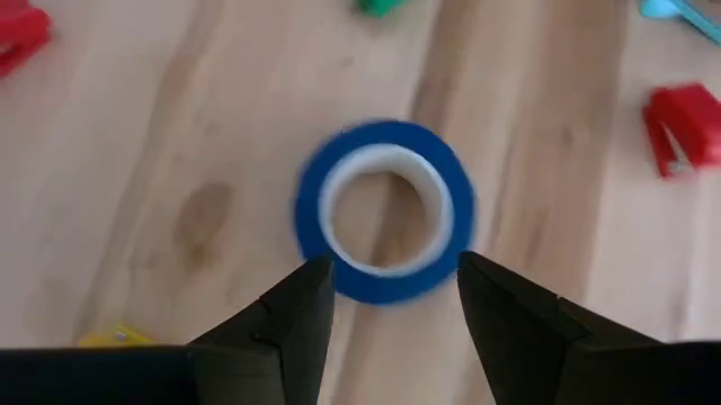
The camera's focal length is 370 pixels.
depth from camera for point (454, 141)
[centimetres] Roughly is fine. Leave out the unit.
15
In this picture, how far from the camera is point (119, 41)? [centimetres] Roughly is fine. Leave out the unit.
15
How far is point (216, 37) from where the picture was taken? [centimetres] Roughly is fine. Leave out the unit.
15
How far does point (136, 158) lie from the point of view of this shot? [centimetres] Roughly is fine. Leave out the unit.
14
